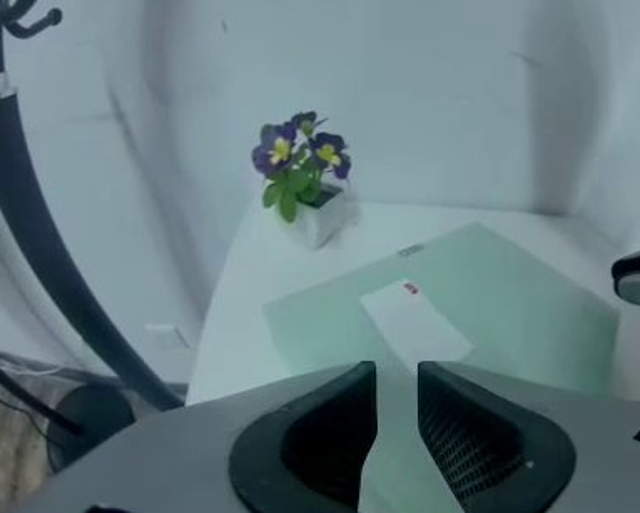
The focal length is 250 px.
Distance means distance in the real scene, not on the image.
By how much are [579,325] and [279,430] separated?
29.3cm

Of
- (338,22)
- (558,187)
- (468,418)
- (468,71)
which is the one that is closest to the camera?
(468,418)

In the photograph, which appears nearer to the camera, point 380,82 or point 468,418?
point 468,418

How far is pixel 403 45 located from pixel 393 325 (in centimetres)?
36.7

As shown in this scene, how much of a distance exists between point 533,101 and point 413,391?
0.516 metres

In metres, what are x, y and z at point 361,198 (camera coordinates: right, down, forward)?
(0.070, -0.101, 0.426)

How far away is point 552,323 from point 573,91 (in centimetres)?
48.9

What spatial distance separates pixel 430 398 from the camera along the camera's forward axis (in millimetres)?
93

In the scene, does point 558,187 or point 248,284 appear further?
point 558,187

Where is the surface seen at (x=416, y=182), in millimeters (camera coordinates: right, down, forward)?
(167, -131, 410)

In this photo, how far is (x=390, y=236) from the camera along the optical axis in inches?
13.97

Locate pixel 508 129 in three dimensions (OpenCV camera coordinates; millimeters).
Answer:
(331, -235, 340)

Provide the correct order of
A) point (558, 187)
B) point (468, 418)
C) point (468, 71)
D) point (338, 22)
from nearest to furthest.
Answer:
point (468, 418) → point (338, 22) → point (468, 71) → point (558, 187)

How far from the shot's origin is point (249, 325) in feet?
0.797

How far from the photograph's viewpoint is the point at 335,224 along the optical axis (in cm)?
33.4

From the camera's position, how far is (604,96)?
0.260m

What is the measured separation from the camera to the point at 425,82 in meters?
0.307

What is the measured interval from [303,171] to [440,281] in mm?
167

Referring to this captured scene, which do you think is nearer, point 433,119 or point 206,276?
point 433,119

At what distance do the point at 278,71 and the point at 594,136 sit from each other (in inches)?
26.56

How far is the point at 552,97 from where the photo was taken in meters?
0.292

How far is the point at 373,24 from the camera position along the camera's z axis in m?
0.260

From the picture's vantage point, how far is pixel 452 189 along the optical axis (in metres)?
0.418
